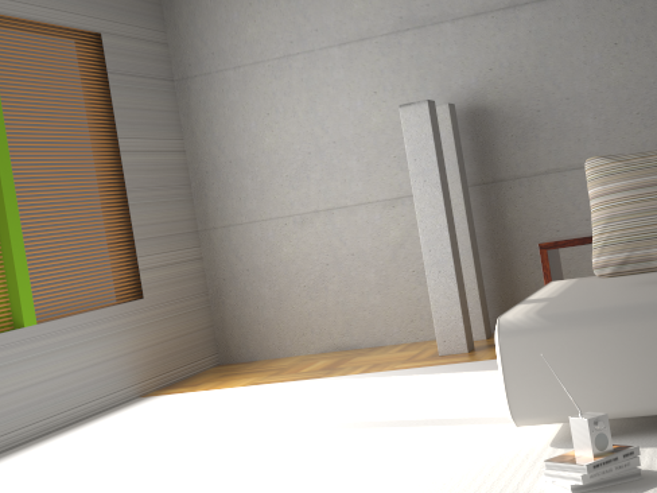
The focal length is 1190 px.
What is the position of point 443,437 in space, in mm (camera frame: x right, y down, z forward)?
(498, 828, 5223)

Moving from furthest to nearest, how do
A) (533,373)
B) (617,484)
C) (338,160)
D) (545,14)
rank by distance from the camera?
(338,160) → (545,14) → (533,373) → (617,484)

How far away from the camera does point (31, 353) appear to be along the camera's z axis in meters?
7.09

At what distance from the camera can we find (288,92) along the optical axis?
918cm

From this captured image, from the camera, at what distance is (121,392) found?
26.3 feet

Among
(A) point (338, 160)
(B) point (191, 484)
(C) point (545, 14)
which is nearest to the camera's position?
(B) point (191, 484)

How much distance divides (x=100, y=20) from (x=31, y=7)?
899 millimetres

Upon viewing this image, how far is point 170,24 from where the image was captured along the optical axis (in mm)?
9462

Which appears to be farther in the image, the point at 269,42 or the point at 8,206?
the point at 269,42

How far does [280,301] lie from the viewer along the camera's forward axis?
9327 mm

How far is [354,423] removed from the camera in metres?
5.90

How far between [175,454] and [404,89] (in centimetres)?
400

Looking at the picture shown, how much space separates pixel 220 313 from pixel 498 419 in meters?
4.40

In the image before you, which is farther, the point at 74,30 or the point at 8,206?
the point at 74,30

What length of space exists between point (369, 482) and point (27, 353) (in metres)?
3.18

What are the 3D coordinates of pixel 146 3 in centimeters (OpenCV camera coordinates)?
(-143, -190, 921)

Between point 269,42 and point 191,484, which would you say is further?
point 269,42

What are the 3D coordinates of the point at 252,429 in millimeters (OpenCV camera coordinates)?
(-399, 950, 6204)

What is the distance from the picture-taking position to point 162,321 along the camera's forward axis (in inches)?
343

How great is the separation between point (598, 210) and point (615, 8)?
2865 mm

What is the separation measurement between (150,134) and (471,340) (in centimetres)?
289

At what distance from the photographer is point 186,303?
9135mm

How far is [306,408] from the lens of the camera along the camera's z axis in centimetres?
660
